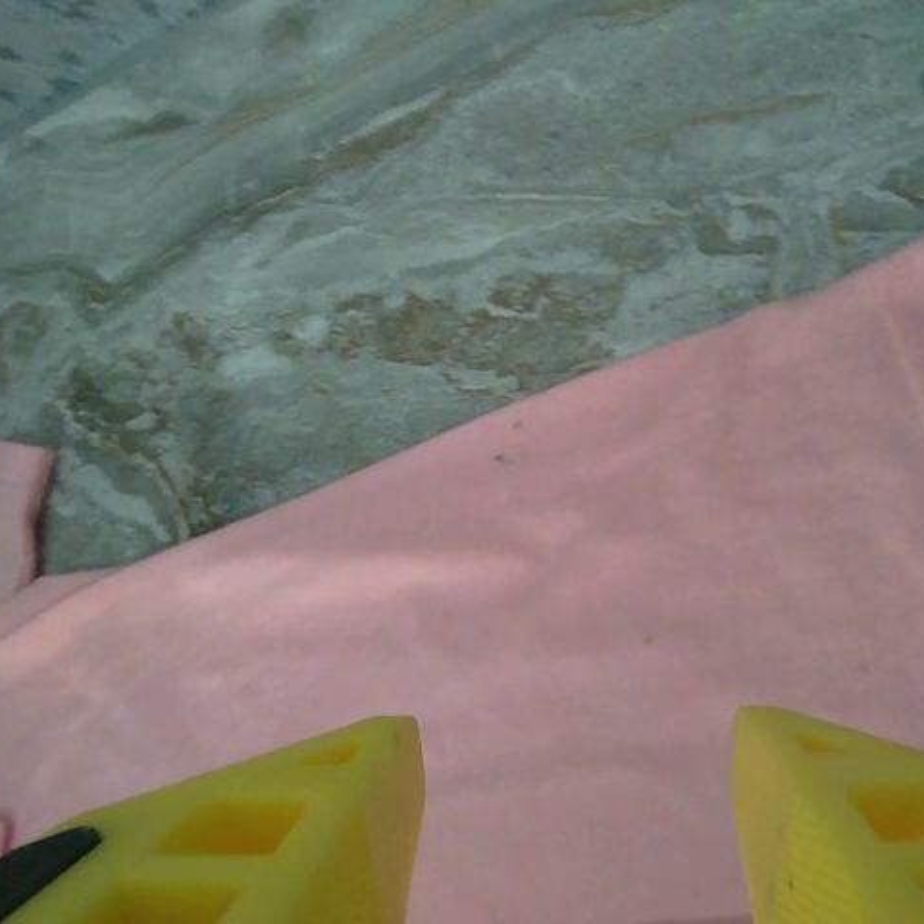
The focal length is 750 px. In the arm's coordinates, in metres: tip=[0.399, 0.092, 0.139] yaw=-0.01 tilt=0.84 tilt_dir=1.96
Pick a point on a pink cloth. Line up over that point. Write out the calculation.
Pink cloth: at (799, 509)
Spot straight below the gripper: (758, 720)
Offset right in the picture ~ 0.016 m
Offset up in the picture ~ 0.055 m
Picture right, in the arm's axes = (cos(yaw), sin(yaw)) = (cos(-0.01), sin(-0.01)) = (1.000, -0.010)
Picture up, in the arm's axes = (-sin(yaw), cos(yaw)) = (0.010, 1.000)
Move = offset right * picture right + offset up * picture up = 0.016 * (1.000, -0.010) + 0.055 * (0.010, 1.000) = (0.017, 0.055) m
Goal = tip + move = (0.399, 0.092) + (0.017, 0.055) = (0.416, 0.147) m
Distance to move = sqrt(0.017**2 + 0.055**2) = 0.058 m
Lined up to begin with (within 0.02 m)? 0.058 >= 0.02, so no
